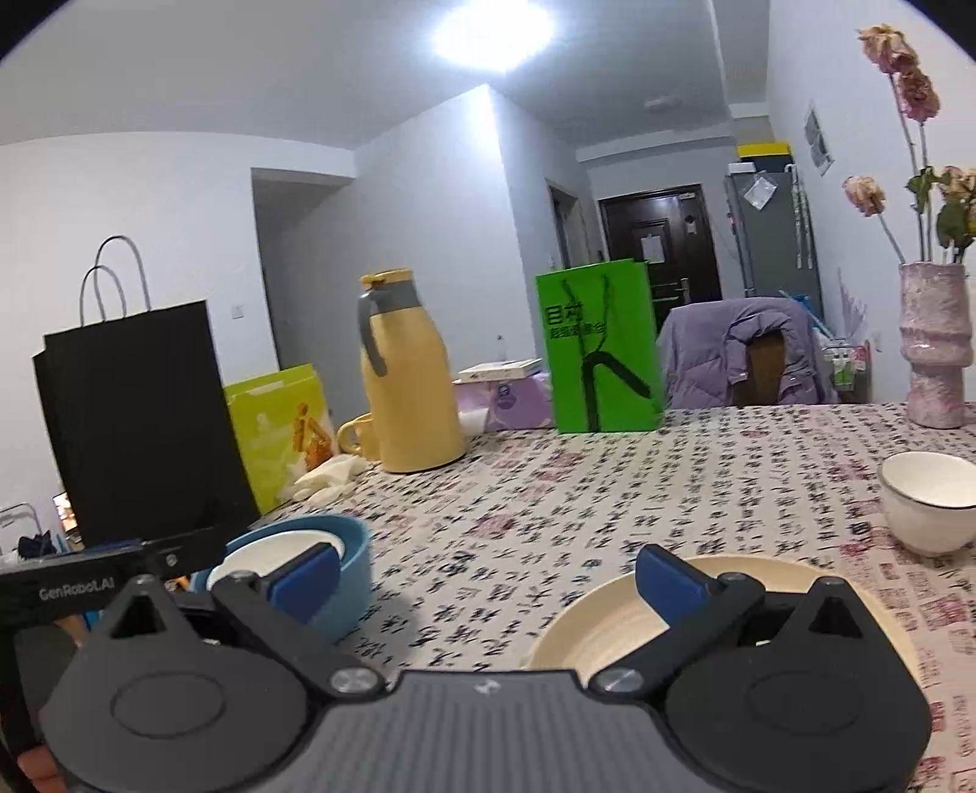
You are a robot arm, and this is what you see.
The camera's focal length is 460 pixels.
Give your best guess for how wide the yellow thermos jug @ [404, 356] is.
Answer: 137 millimeters
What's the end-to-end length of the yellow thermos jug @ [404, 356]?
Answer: 320 millimeters
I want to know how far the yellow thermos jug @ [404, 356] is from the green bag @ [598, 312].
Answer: 314 millimeters
